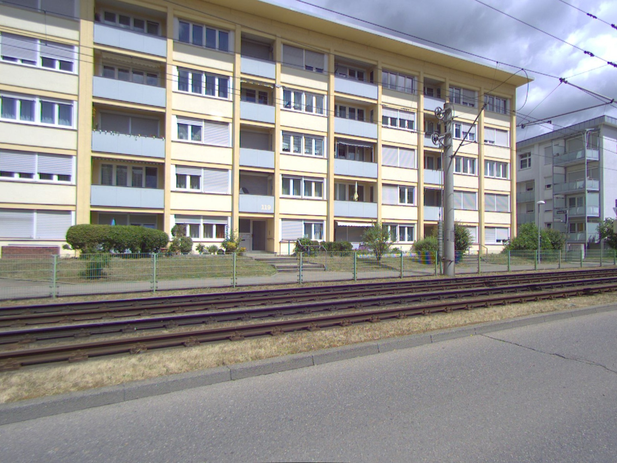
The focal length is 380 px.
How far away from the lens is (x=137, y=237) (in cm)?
1771

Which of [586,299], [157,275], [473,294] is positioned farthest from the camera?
[157,275]

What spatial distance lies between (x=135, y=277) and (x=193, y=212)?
8.11m

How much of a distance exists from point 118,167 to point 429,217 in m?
20.9

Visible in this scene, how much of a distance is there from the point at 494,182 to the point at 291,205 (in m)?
18.5

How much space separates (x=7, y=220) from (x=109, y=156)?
529 centimetres

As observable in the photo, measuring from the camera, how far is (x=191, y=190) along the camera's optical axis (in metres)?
21.1

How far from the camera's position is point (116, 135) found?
19.3 m

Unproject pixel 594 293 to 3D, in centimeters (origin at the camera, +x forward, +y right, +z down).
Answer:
(1132, 849, 175)

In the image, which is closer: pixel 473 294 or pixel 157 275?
pixel 473 294

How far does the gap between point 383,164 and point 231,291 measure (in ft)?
60.6

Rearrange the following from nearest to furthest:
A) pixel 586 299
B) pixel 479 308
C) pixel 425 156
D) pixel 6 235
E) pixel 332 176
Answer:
pixel 479 308 < pixel 586 299 < pixel 6 235 < pixel 332 176 < pixel 425 156

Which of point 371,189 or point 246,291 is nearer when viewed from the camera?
point 246,291

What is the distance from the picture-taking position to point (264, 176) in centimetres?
2393

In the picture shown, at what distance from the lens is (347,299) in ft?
31.0

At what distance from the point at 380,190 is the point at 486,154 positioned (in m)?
11.1

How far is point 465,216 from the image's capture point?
30.1 metres

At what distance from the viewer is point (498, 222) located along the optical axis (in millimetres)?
31795

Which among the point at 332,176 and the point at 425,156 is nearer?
the point at 332,176

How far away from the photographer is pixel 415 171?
28.0 m

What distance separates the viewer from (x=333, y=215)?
2474cm

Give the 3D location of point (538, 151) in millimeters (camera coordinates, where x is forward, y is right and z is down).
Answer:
(46877, 28273, -9461)

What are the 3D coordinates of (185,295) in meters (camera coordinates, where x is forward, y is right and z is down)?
(10.34, -3.37, 1.69)
